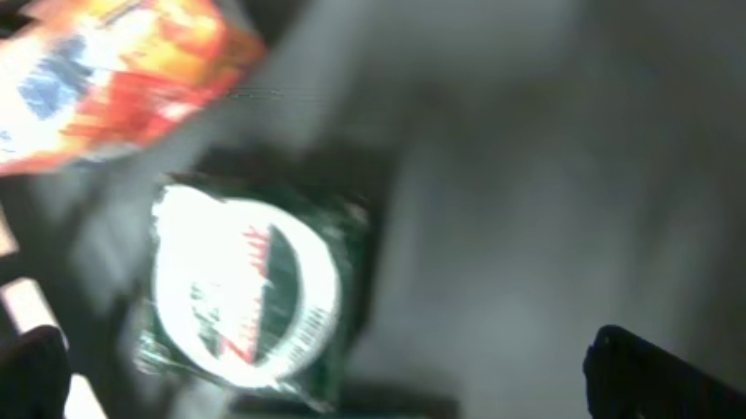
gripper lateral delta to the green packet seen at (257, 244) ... left by 0.018 m
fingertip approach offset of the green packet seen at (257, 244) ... 0.064 m
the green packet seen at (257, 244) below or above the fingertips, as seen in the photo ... above
